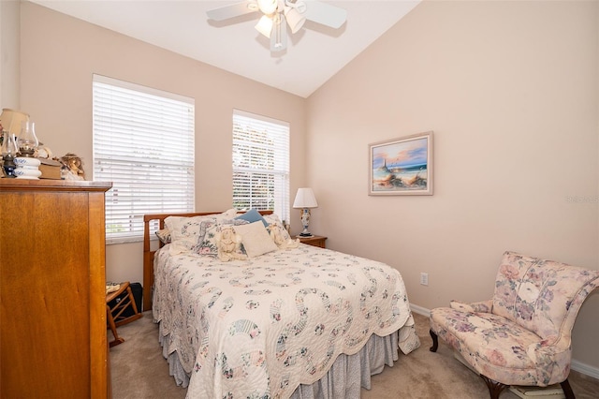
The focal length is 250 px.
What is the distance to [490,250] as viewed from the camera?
2207 mm

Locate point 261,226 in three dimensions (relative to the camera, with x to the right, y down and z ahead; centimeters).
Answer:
(-37, 26, 244)

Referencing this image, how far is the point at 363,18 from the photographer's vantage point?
2.68 m

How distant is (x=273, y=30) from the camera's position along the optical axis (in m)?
1.88

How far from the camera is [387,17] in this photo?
2.74m

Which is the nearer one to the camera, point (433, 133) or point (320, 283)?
point (320, 283)

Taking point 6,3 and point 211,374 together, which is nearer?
point 211,374

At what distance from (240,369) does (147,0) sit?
9.58ft

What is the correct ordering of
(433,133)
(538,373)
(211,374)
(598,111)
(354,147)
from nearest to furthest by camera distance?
(211,374) < (538,373) < (598,111) < (433,133) < (354,147)

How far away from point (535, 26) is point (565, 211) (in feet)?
4.75

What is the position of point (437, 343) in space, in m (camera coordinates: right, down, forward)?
(1.11, 1.15, 1.99)

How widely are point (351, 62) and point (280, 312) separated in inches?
130

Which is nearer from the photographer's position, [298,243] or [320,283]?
[320,283]

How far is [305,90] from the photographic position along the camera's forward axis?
12.7 feet

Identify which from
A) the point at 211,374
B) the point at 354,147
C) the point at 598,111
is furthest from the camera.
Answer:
the point at 354,147

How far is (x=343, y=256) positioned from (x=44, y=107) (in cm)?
292

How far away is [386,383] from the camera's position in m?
1.68

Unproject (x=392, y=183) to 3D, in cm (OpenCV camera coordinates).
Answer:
(108, -19, 288)

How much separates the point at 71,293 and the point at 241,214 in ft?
6.85

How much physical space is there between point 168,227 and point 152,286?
0.66 m

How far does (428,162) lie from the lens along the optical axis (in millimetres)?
2562

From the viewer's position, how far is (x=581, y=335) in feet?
5.91

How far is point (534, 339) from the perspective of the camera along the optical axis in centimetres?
154
